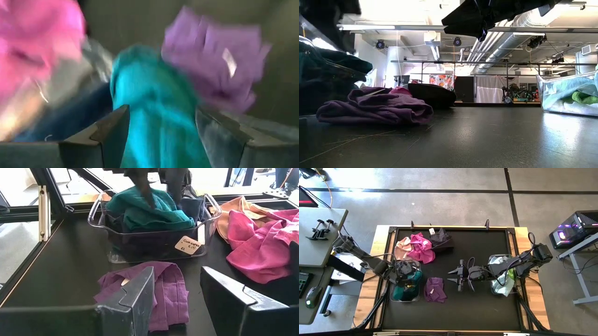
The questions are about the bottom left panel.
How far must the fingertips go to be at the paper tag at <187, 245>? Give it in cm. The straight-line distance between the gripper tips and the paper tag at <187, 245> is 22.5 centimetres.
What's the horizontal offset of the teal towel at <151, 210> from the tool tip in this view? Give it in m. The off-center distance of the teal towel at <151, 210> from the gripper centerline is 0.033 metres to the left.
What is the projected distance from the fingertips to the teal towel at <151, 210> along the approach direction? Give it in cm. Only counting the approach direction, the teal towel at <151, 210> is forward of the fingertip plane by 20.4 centimetres.
